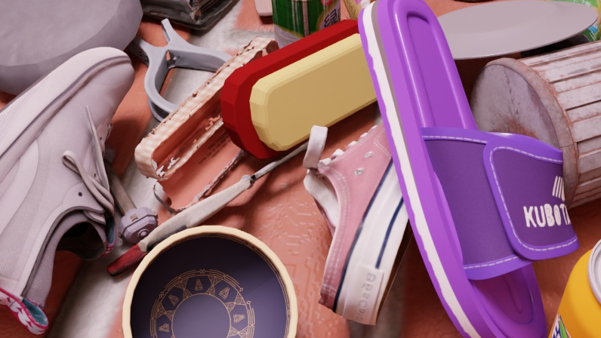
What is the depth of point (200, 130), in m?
0.601
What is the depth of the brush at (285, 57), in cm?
62.5
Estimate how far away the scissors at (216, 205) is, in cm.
54.6
